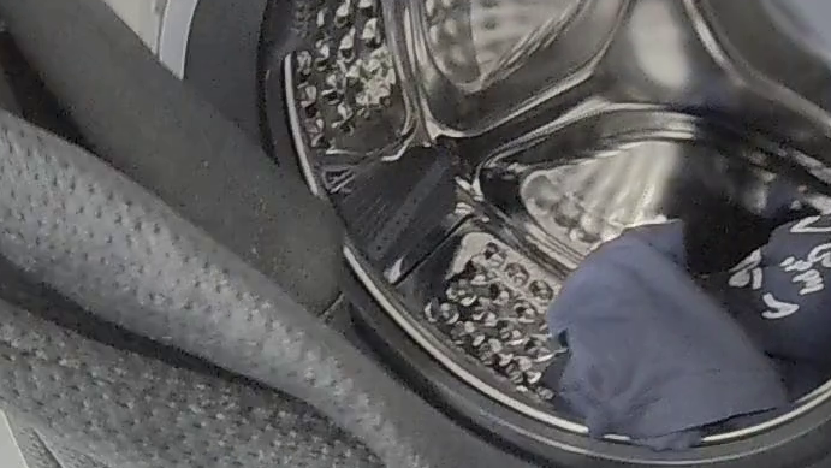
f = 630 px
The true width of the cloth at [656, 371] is 10.0cm.
